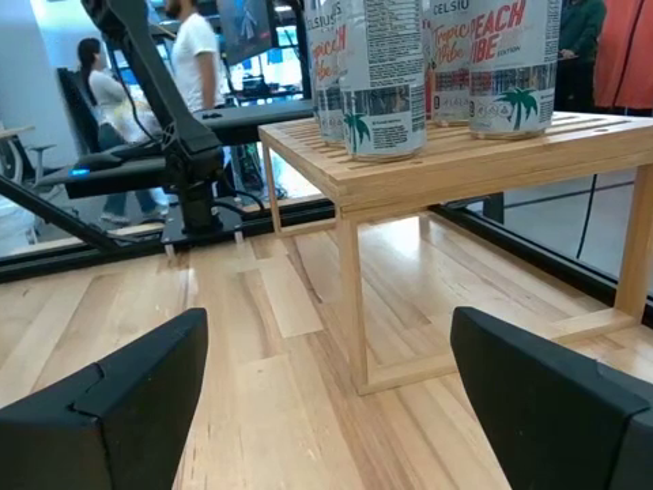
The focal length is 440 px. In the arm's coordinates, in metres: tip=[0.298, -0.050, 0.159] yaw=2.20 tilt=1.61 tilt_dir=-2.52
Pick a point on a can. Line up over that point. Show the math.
Can: at (516, 25)
Spot straight below the gripper: below the picture
Error right in the picture ≈ 0.146 m
Error up in the picture ≈ 0.218 m
Picture right, in the arm's axes = (cos(yaw), sin(yaw)) = (cos(2.20), sin(2.20)) = (-0.589, 0.808)
Picture up, in the arm's axes = (-sin(yaw), cos(yaw)) = (-0.808, -0.589)
Move = error right × picture right + error up × picture up = 0.146 × (-0.589, 0.808) + 0.218 × (-0.808, -0.589) = (-0.262, -0.010) m
New position = tip + move = (0.298, -0.050) + (-0.262, -0.010) = (0.036, -0.060) m
Distance to move = √((-0.262)² + (-0.010)²) = 0.262 m
Lined up before the move (within 0.02 m)? 0.262 ≥ 0.02, so no
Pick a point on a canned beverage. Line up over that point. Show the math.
Canned beverage: at (452, 110)
Spot straight below the gripper: below the picture
Error right in the picture ≈ 0.137 m
Error up in the picture ≈ 0.312 m
Picture right, in the arm's axes = (cos(yaw), sin(yaw)) = (cos(2.20), sin(2.20)) = (-0.589, 0.808)
Picture up, in the arm's axes = (-sin(yaw), cos(yaw)) = (-0.808, -0.589)
Move = error right × picture right + error up × picture up = 0.137 × (-0.589, 0.808) + 0.312 × (-0.808, -0.589) = (-0.333, -0.073) m
New position = tip + move = (0.298, -0.050) + (-0.333, -0.073) = (-0.035, -0.123) m
Distance to move = √((-0.333)² + (-0.073)²) = 0.341 m
Lined up before the move (within 0.02 m)? 0.341 ≥ 0.02, so no
